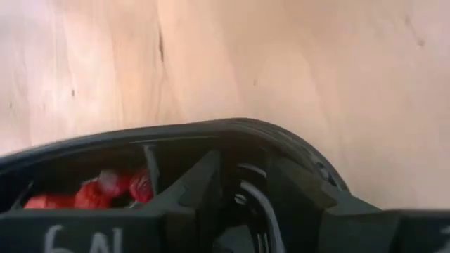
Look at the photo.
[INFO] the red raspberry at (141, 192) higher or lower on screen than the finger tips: lower
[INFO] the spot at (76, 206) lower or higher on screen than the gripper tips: lower
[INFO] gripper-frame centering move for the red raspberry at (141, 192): left 59 mm, then down 26 mm
